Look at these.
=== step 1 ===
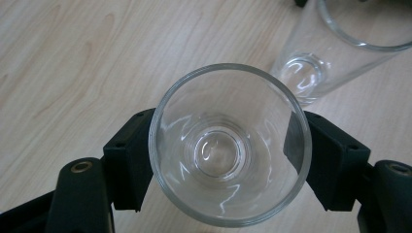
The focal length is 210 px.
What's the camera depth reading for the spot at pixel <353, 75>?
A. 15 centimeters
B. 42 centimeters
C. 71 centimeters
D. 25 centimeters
A. 15 centimeters
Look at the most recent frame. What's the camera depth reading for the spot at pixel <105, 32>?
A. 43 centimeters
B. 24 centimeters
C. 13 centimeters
B. 24 centimeters
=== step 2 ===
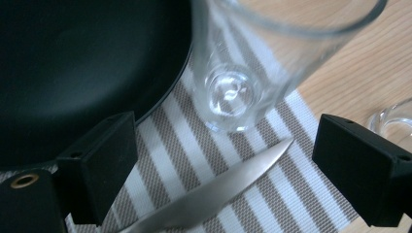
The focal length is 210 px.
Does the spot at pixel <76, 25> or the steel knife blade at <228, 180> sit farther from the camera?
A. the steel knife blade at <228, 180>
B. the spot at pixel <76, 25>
B. the spot at pixel <76, 25>
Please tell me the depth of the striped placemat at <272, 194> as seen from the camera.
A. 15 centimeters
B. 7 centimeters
A. 15 centimeters
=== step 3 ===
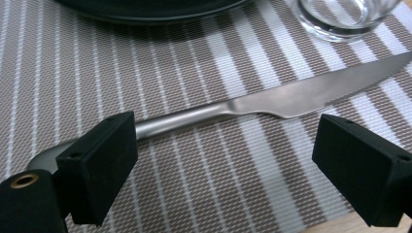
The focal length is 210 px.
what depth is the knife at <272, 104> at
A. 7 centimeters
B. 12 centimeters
B. 12 centimeters
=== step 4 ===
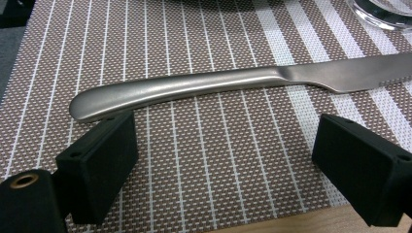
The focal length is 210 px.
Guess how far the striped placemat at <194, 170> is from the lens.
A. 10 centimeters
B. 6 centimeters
A. 10 centimeters
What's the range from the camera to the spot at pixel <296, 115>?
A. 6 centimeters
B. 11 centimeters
B. 11 centimeters
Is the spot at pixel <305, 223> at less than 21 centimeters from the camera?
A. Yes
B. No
A. Yes
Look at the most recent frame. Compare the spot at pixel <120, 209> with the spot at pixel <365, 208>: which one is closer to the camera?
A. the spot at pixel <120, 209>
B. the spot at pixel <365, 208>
B. the spot at pixel <365, 208>
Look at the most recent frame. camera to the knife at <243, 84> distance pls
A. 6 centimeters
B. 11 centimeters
B. 11 centimeters
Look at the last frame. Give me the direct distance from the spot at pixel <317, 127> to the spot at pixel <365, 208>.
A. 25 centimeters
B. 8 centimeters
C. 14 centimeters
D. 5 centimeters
D. 5 centimeters
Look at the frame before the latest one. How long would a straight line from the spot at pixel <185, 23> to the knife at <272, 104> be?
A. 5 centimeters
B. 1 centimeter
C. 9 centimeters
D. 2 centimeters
C. 9 centimeters
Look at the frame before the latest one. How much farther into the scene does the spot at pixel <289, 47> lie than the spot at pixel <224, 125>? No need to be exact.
2 centimeters
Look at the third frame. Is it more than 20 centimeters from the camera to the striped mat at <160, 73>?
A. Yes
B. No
B. No
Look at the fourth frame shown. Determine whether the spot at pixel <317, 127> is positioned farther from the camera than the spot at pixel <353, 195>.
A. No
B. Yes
B. Yes
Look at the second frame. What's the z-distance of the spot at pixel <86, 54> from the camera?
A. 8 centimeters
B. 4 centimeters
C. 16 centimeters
C. 16 centimeters
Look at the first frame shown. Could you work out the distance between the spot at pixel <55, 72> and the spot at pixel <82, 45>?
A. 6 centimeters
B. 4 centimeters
B. 4 centimeters
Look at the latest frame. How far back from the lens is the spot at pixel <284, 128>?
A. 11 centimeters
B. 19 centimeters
A. 11 centimeters
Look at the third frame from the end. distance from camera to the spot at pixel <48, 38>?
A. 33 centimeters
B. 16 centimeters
B. 16 centimeters
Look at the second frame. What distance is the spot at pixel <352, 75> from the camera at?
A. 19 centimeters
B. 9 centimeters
A. 19 centimeters
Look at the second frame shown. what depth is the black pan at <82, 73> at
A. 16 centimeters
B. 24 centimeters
A. 16 centimeters
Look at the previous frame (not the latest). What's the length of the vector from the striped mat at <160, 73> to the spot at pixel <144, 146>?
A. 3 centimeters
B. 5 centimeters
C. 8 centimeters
B. 5 centimeters
